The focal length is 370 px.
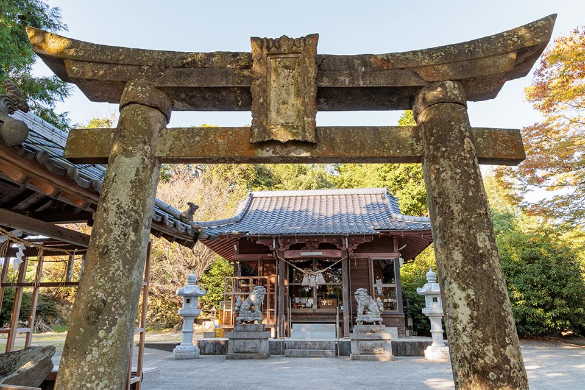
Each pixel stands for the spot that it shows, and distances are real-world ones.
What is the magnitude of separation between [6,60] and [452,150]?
427 inches

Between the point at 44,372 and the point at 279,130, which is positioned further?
the point at 44,372

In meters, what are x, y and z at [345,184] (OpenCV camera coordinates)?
(4.45, -0.84, 30.80)

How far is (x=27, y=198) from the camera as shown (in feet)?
14.8

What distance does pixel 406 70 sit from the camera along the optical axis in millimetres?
3389

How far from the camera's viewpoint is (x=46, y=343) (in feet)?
41.9

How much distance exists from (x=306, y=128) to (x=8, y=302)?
2183 centimetres

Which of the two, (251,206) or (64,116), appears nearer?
(64,116)

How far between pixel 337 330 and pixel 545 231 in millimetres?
6459

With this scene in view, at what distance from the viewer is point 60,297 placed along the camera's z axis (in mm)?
20172

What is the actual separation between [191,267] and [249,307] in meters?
9.22

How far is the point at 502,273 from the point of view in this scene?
2824 mm

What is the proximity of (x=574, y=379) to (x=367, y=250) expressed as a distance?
6985 millimetres

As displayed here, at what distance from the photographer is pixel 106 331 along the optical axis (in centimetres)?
260

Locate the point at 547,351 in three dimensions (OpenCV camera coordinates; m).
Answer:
(7.40, 4.55, 10.71)

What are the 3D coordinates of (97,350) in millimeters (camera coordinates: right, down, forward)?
(-1341, 1072, 2543)

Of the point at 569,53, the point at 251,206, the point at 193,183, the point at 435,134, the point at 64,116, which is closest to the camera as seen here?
the point at 435,134

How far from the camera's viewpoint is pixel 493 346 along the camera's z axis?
8.25 feet

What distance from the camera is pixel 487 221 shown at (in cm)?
284

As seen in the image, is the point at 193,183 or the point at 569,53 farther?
the point at 193,183

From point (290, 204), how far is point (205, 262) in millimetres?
5844

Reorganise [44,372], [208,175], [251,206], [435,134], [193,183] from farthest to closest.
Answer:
[208,175] → [193,183] → [251,206] → [44,372] → [435,134]

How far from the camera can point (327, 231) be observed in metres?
11.9
